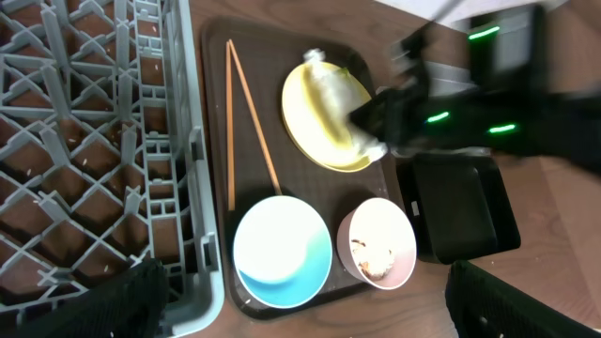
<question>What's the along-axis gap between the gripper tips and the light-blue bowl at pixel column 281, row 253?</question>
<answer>22.0 centimeters from the fingertips.</answer>
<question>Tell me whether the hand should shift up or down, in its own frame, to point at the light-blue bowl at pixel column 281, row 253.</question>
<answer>Go down.</answer>
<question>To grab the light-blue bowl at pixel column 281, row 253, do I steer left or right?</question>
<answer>Pretty sure it's left.</answer>
